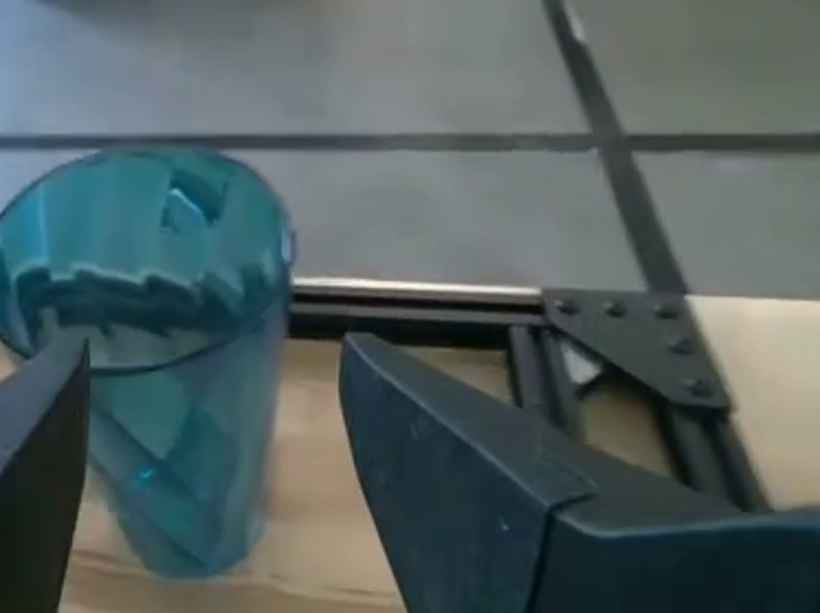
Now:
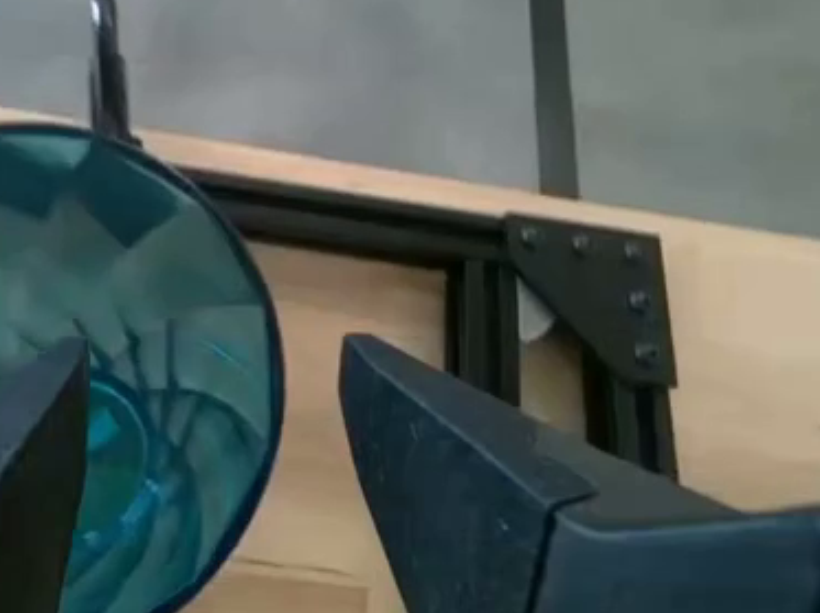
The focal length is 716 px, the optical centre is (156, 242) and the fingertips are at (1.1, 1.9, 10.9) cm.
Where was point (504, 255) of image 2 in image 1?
[545, 320]
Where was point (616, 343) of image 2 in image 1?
[665, 379]
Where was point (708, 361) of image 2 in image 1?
[773, 396]
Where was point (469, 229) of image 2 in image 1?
[513, 306]
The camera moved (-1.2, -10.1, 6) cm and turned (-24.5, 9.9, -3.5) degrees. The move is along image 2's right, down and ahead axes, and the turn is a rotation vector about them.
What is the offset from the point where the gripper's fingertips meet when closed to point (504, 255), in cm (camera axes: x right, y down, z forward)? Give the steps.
Match in image 1: (545, 320)
Lens distortion: small
Without the rotation = (545, 320) rotated by (24.5, -9.9, 3.5) degrees = (411, 31)
Disparity in y = 31 − 255 = -224 px
Pixels from centre = 31 − 242 = -211 px
Depth = (focal length × move down − pixels from centre × move ahead) ÷ disparity = (716 × (-10.1) − (-211) × 6) ÷ (-224) = (-7231.6 − (-1266)) ÷ (-224) = -5965.6 ÷ (-224) = 26.6 cm
Right of the camera = (x − centre x) × depth ÷ focal length = (504 − 156) × 26.6 ÷ 716 = 12.9 cm
Down from the camera = (y − centre y) × depth ÷ focal length = (255 − 242) × 26.6 ÷ 716 = 0.5 cm
From the fingertips = (right, down, depth) − fingertips = (12.9, 0.5, 26.6) − (1.1, 1.9, 10.9) = (11.8, -1.4, 15.7) cm
Would the fingertips close on that exact spot? no
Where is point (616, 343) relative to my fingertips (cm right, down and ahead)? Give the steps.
Match in image 1: (665, 379)
Lens distortion: small
Without the rotation = (665, 379) rotated by (24.5, -9.9, 3.5) degrees = (499, 94)
Disparity in y = 94 − 343 = -249 px
Pixels from centre = 94 − 242 = -148 px
Depth = (focal length × move down − pixels from centre × move ahead) ÷ disparity = (716 × (-10.1) − (-148) × 6) ÷ (-249) = (-7231.6 − (-888)) ÷ (-249) = -6343.6 ÷ (-249) = 25.5 cm
Right of the camera ≈ 16.6 cm
Down from the camera ≈ 3.6 cm
From the fingertips = (right, down, depth) − fingertips = (16.6, 3.6, 25.5) − (1.1, 1.9, 10.9) = (15.5, 1.7, 14.6) cm
Would the fingertips close on that exact spot? no
